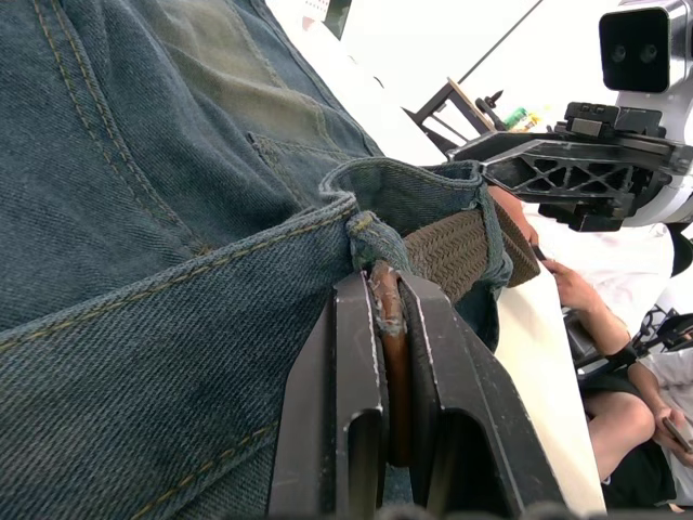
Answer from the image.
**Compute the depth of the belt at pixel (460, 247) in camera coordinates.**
about 14.1 centimeters

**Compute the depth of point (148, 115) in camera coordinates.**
about 15.3 centimeters

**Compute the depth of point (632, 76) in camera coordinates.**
about 21.0 centimeters

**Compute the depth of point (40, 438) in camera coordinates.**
about 7.2 centimeters

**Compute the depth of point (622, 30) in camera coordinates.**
about 20.4 centimeters

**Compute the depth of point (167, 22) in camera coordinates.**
about 22.7 centimeters

